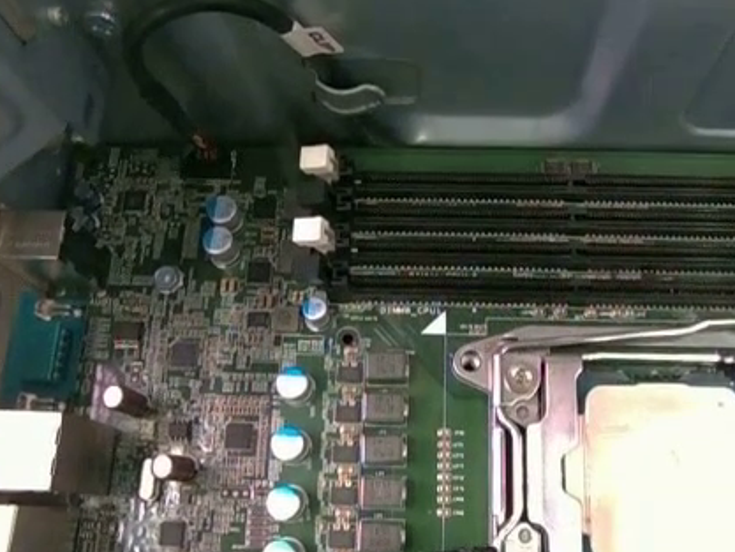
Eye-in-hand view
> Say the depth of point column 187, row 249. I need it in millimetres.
197 mm
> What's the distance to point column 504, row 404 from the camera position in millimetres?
171 mm
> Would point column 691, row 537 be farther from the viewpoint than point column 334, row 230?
no
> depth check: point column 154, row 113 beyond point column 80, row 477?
yes
